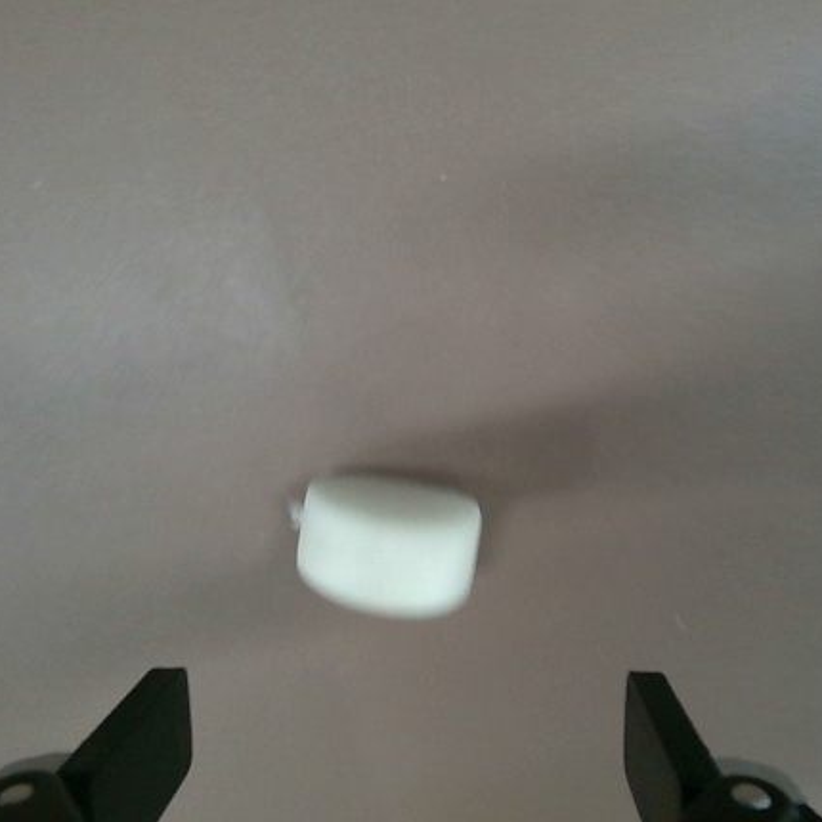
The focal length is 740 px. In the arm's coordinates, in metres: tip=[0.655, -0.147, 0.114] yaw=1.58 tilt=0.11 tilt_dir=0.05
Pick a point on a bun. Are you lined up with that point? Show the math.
Bun: pixel (390, 541)
Spot straight below the gripper: (420, 574)
Offset right in the image ≈ -0.009 m
Offset up in the image ≈ 0.012 m
Image right, in the arm's axes = (cos(yaw), sin(yaw)) = (cos(1.58), sin(1.58)) = (-0.009, 1.000)
Image up, in the arm's axes = (-sin(yaw), cos(yaw)) = (-1.000, -0.009)
Move = offset right · image right + offset up · image up = -0.009 · (-0.009, 1.000) + 0.012 · (-1.000, -0.009) = (-0.012, -0.009) m
Goal = tip + move = (0.655, -0.147) + (-0.012, -0.009) = (0.643, -0.156) m
Length of the move = √((-0.012)² + (-0.009)²) = 0.015 m
Lined up (within 0.02 m)? 0.015 < 0.02, so yes
